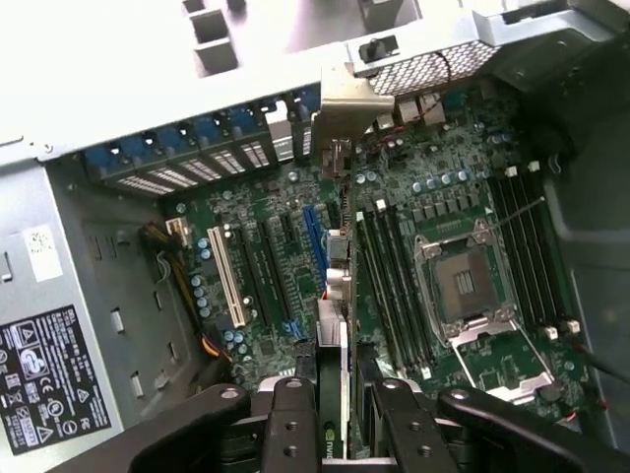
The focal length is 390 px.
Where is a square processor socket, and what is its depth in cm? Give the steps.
Location: (465, 286)
Edges: (455, 254), (471, 315)
Size in pixels = sqrt((471 - 455)^2 + (315 - 254)^2) = 63 px
Real size: about 5.6 cm
Distance from the camera = focal length * real size / size in pixels = 390 * 5.6 / 63 = 34.7 cm
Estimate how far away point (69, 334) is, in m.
0.19
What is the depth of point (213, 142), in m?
0.23
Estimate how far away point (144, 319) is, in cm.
25.1
